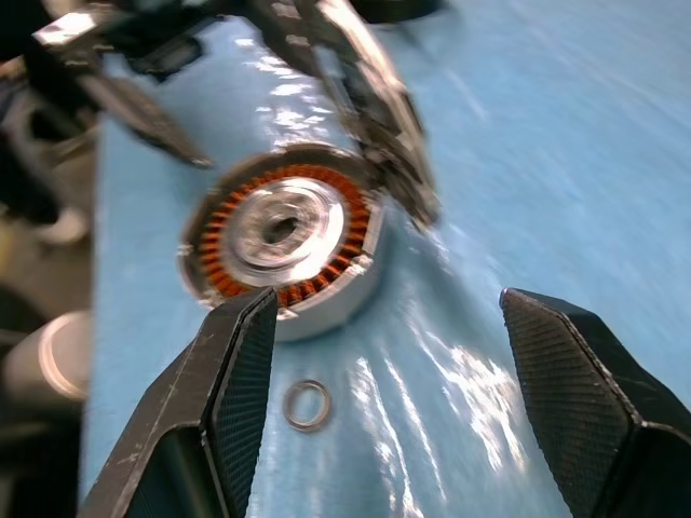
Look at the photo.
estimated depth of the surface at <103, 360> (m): 0.205
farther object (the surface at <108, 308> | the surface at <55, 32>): surface at <108, 308>
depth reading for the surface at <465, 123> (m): 0.221
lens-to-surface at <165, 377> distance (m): 0.068
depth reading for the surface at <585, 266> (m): 0.170
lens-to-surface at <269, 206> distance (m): 0.190
